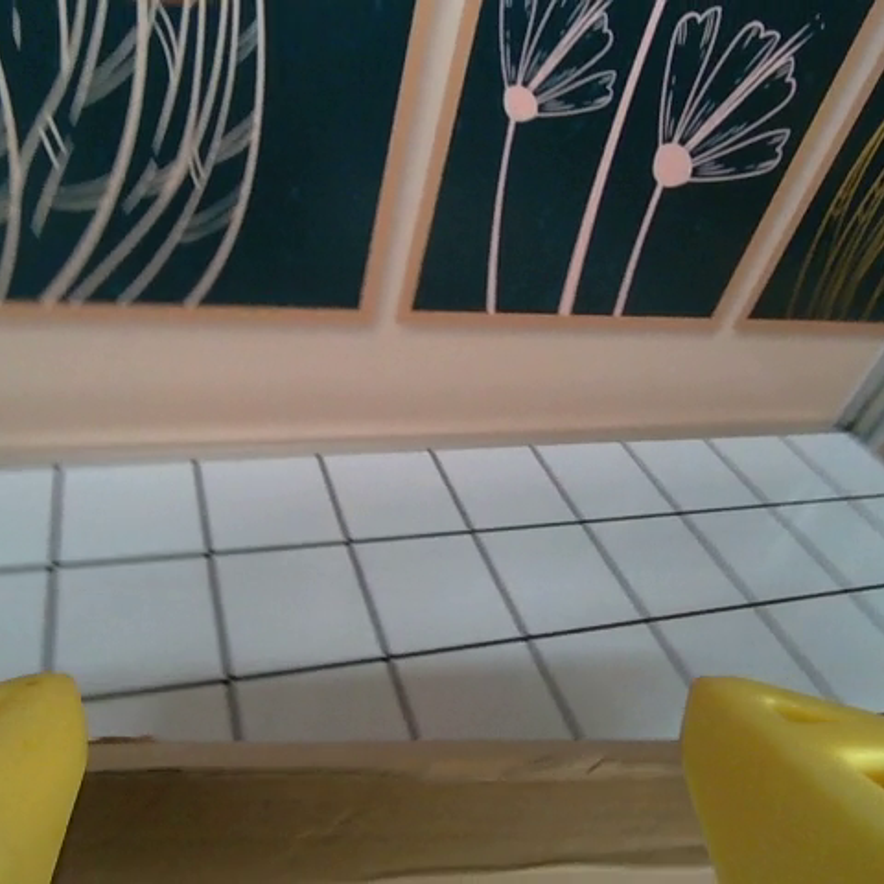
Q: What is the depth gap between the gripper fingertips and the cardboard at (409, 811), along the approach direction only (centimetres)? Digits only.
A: 7.7
